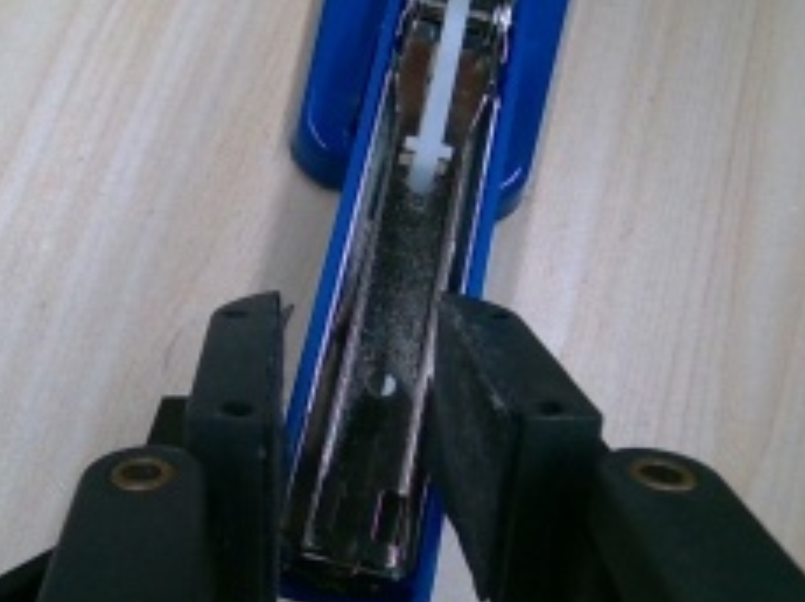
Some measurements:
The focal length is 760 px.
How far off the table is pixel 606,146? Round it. Its height is 0.00m.
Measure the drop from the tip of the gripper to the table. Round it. I'd estimate 0.03m.
